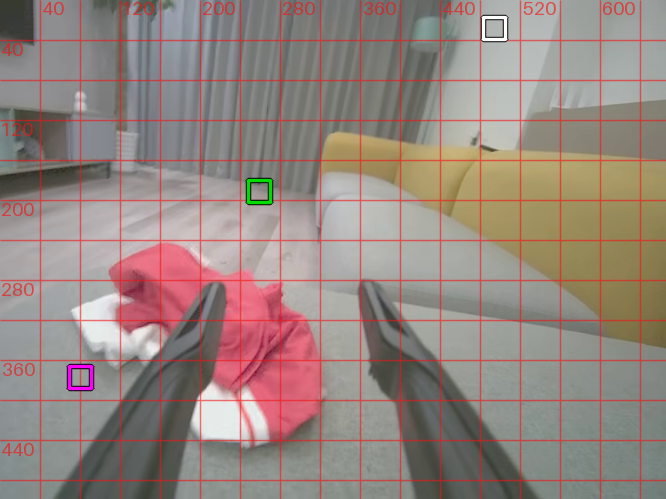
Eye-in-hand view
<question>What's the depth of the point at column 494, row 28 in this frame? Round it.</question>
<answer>Around 8 feet</answer>
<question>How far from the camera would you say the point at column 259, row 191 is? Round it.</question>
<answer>Around 11 feet</answer>
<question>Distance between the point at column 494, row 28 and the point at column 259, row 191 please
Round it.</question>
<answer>Around 7 feet</answer>
